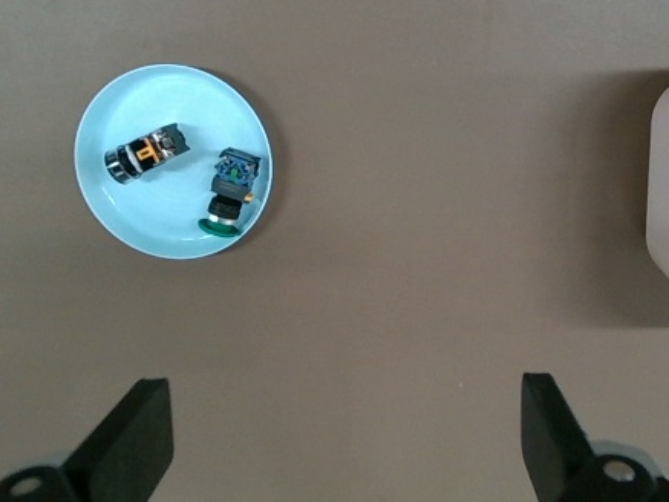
[request] Determine the lateral and vertical displacement of the end effector required to align it with the orange switch at pixel (146, 152) in the gripper frame.
[reply] 20.6 centimeters to the left; 3.9 centimeters up
[request] Along the line the hand is pointing, how far ahead of the fingertips does the orange switch at pixel (146, 152) lie?
[reply] around 37.0 centimeters
